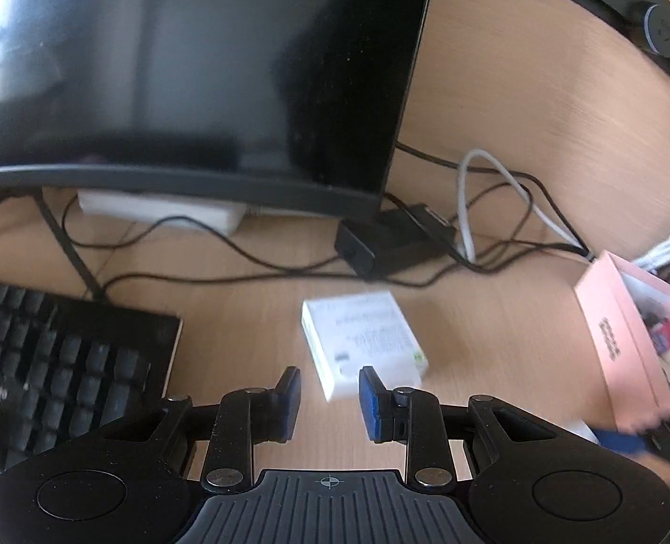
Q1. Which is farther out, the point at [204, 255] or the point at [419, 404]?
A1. Checking the point at [204, 255] against the point at [419, 404], the farther from the camera turns out to be the point at [204, 255].

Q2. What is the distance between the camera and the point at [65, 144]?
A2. Measured from the camera, the point at [65, 144] is 17.4 centimeters away.

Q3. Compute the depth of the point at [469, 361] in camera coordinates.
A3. The point at [469, 361] sits 25.7 centimeters from the camera.

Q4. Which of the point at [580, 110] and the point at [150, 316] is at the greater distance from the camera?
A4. Between the point at [580, 110] and the point at [150, 316], the greater distance from the camera belongs to the point at [580, 110].

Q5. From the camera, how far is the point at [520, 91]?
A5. In camera coordinates, the point at [520, 91] has a depth of 27.8 centimeters.

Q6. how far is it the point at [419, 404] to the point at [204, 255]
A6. The 3D distance between the point at [419, 404] and the point at [204, 255] comes to 25.0 centimeters.

